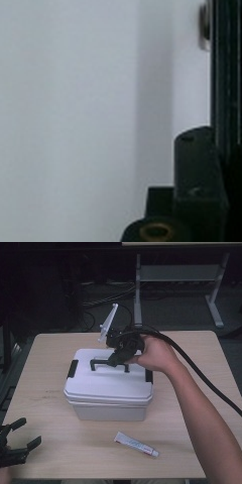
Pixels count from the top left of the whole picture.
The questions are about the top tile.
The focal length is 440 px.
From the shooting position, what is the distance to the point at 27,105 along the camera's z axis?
0.475 ft

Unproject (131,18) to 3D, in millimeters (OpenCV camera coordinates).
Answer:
(4, -37, 159)

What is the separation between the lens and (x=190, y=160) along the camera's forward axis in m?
0.089

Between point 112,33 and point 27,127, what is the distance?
4.5 centimetres

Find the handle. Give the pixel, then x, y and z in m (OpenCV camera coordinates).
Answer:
[227,40], at (0.024, -0.018, 0.097)

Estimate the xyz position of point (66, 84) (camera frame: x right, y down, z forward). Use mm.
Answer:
(-17, -12, 149)

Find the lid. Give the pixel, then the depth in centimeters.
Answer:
[59,90], 14.8 centimeters

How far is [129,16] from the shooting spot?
0.523ft

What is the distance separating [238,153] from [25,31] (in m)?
0.089

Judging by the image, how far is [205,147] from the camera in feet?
0.315

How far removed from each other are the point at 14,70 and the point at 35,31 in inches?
0.62

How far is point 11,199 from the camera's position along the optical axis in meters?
0.136

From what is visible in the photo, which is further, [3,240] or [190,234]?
[3,240]

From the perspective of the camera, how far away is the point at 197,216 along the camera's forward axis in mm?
75

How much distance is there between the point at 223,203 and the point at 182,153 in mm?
20

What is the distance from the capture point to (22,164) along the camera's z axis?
13.9 centimetres

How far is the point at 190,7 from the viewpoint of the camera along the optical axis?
0.161 meters
